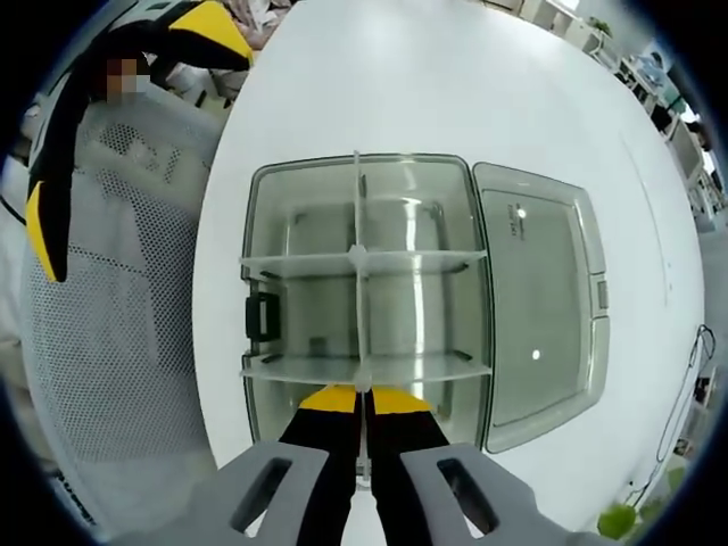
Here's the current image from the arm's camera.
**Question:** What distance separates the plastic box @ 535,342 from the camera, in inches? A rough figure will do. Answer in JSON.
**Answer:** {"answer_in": 4}

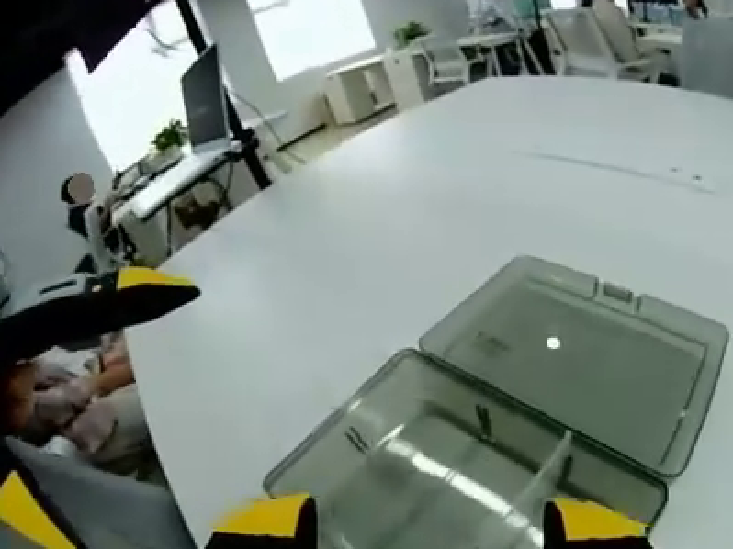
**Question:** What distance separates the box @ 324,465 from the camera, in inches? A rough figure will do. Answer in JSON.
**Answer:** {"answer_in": 8}

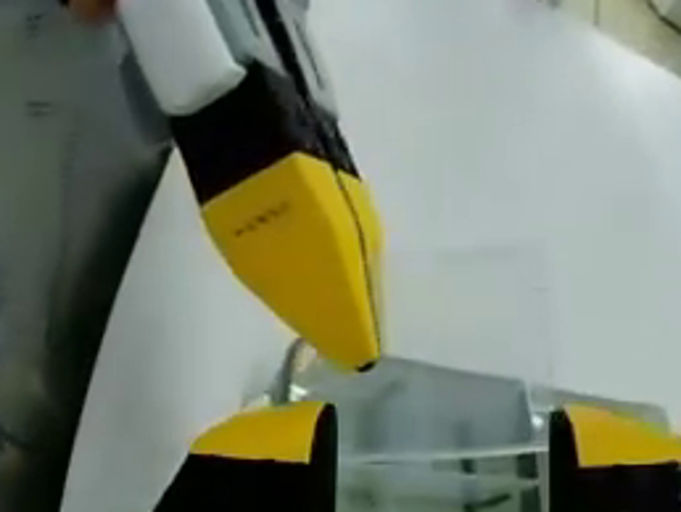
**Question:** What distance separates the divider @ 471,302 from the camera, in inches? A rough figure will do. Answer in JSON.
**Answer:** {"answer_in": 13}

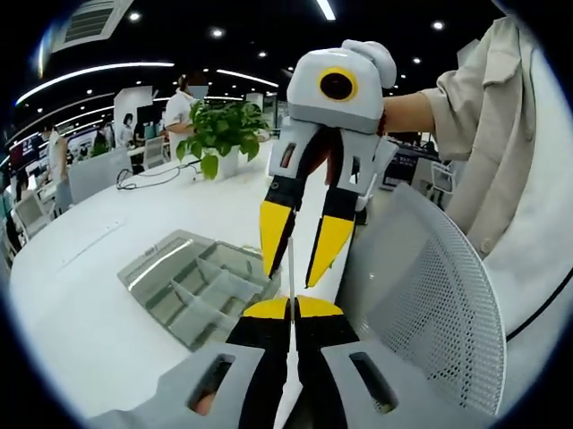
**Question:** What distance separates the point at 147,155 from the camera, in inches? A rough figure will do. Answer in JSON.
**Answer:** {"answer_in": 83}

